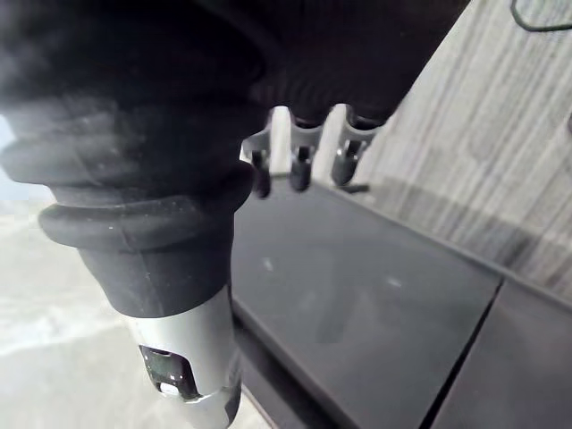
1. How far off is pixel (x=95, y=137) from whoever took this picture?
4.2 centimeters
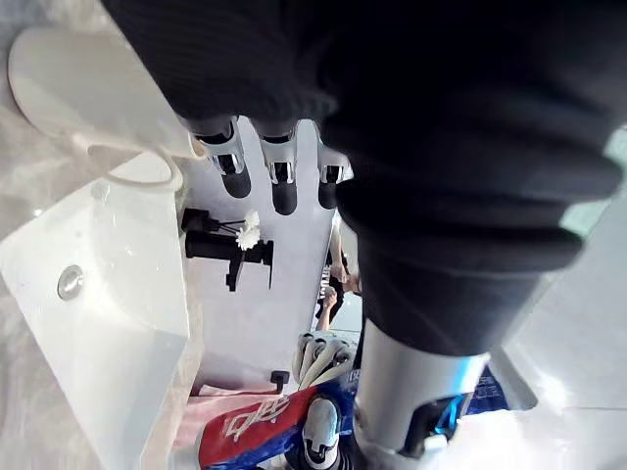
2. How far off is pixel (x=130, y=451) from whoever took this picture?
44.4 centimeters
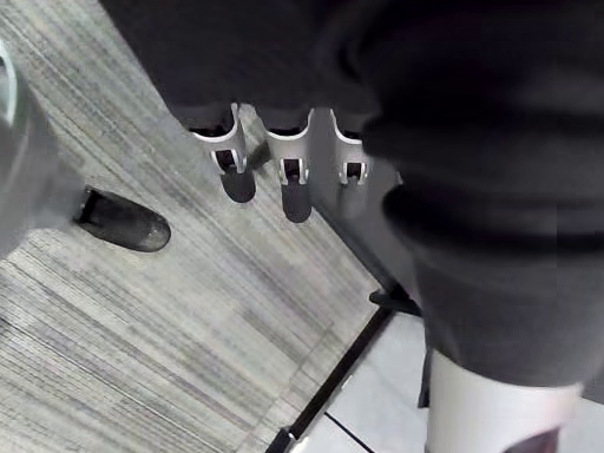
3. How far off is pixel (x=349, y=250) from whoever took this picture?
74.7 centimeters
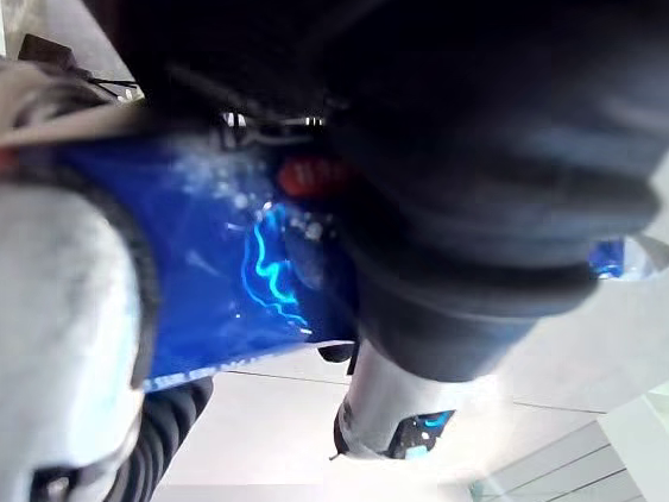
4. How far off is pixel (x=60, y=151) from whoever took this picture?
9.4 centimeters
